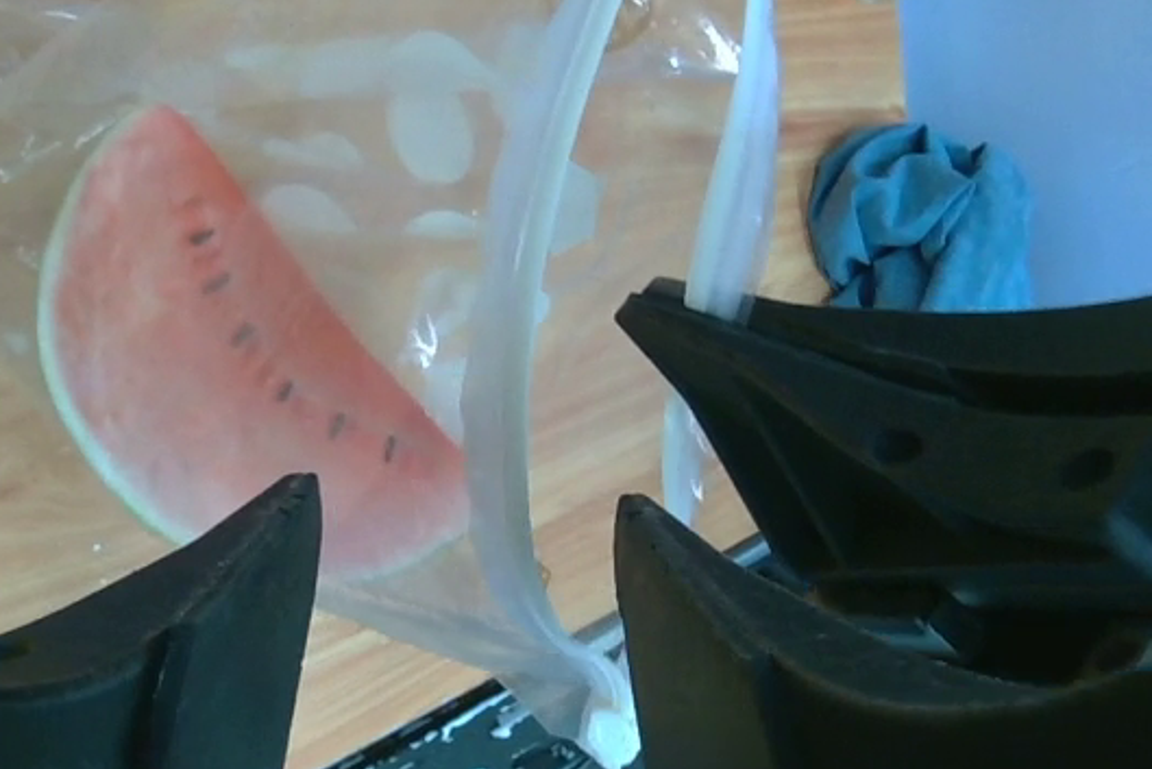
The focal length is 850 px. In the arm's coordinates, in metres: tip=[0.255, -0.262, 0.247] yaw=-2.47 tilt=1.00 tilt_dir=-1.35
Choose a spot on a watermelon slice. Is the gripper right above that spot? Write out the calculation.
Watermelon slice: at (205, 375)
Going straight down, the gripper lands at: (266, 461)
Offset right in the image ≈ -0.016 m
Offset up in the image ≈ 0.023 m
Image right, in the arm's axes = (cos(yaw), sin(yaw)) = (cos(-2.47), sin(-2.47)) = (-0.783, -0.622)
Image up, in the arm's axes = (-sin(yaw), cos(yaw)) = (0.622, -0.783)
Move = offset right · image right + offset up · image up = -0.016 · (-0.783, -0.622) + 0.023 · (0.622, -0.783) = (0.027, -0.008) m
New position = tip + move = (0.255, -0.262) + (0.027, -0.008) = (0.282, -0.270) m
Length of the move = √(0.027² + (-0.008)²) = 0.028 m
Lined up (within 0.02 m)? 0.028 ≥ 0.02, so no
